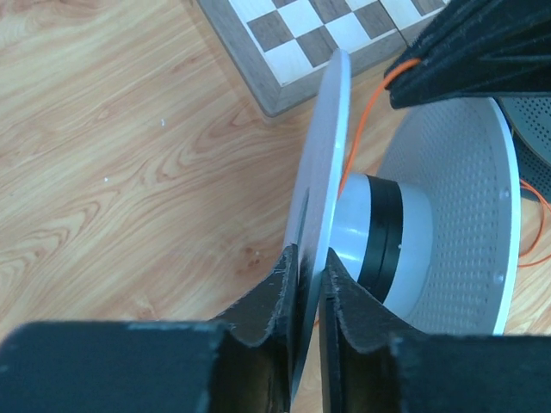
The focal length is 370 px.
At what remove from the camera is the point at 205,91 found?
33.0cm

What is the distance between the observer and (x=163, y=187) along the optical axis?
313mm

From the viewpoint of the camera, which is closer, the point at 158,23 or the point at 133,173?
the point at 133,173

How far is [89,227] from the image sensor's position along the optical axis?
0.305m

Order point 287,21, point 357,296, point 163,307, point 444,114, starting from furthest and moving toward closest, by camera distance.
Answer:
point 287,21 > point 163,307 > point 444,114 > point 357,296

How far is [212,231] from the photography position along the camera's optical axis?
1.014 feet

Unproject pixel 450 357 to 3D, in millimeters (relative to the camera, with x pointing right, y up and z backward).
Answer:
(16, -14, -32)

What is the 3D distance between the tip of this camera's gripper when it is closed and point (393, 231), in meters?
0.049

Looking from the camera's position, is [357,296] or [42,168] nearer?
[357,296]

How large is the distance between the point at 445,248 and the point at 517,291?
0.211m

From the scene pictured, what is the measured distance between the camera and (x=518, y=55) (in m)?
0.123

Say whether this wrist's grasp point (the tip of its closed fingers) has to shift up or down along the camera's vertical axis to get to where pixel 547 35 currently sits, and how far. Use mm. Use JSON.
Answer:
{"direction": "up", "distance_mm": 78}

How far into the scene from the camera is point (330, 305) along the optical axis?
0.294 ft

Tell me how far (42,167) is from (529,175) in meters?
0.419

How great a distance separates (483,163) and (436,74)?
0.152ft

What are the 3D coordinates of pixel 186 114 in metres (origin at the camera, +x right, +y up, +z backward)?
(-0.075, 0.078, -0.325)

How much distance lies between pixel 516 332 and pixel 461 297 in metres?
0.229

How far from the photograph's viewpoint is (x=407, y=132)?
213 millimetres

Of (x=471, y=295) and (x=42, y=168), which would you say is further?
(x=42, y=168)

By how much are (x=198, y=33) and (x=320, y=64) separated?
11.4cm

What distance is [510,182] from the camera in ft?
0.443

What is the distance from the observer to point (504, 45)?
0.120 metres

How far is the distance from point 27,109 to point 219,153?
0.156m

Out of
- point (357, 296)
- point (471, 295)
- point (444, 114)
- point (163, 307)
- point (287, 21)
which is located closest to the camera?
point (357, 296)

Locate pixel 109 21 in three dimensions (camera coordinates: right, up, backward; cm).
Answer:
(-14.2, 16.0, -33.6)

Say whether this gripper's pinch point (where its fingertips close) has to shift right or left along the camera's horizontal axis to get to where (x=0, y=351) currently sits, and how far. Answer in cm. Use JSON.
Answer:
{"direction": "left", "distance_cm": 3.9}

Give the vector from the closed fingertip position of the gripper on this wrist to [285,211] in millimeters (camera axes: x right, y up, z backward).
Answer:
(-5, 15, -167)
